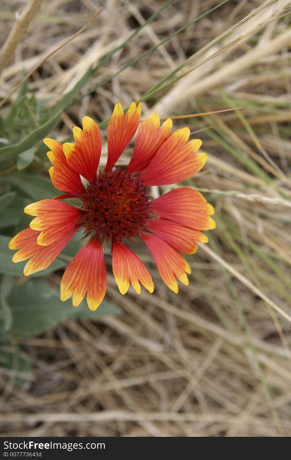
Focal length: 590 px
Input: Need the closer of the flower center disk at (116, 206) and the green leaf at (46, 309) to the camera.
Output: the flower center disk
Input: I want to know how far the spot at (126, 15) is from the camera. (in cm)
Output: 31.7 centimeters
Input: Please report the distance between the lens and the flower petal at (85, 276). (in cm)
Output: 17.5 centimeters
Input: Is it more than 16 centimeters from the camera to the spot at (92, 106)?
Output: yes
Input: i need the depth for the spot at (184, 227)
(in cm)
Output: 18.7 centimeters
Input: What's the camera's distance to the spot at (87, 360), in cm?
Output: 30.9 centimeters
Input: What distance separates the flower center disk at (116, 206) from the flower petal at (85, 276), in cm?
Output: 2.6 centimeters
